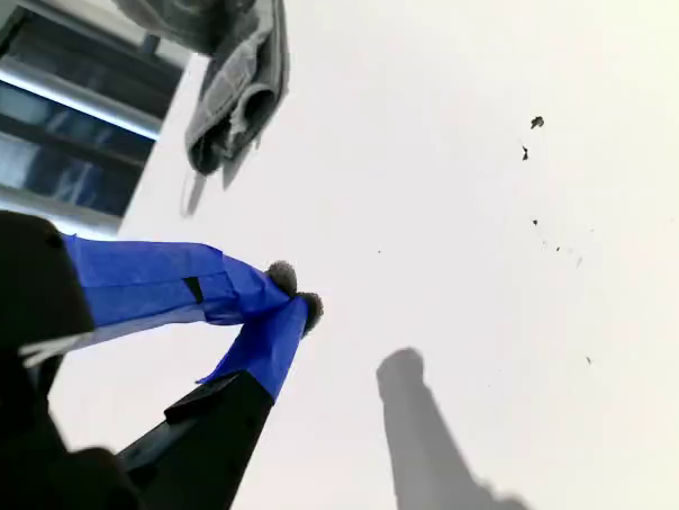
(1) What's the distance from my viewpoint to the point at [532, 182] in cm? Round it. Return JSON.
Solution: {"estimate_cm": 13}
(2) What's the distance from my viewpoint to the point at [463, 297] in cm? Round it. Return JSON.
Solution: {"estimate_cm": 14}
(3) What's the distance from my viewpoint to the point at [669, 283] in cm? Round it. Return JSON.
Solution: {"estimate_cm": 10}
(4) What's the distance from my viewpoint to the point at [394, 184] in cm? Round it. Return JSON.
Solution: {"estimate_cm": 18}
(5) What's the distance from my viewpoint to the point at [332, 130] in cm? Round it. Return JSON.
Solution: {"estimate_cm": 24}
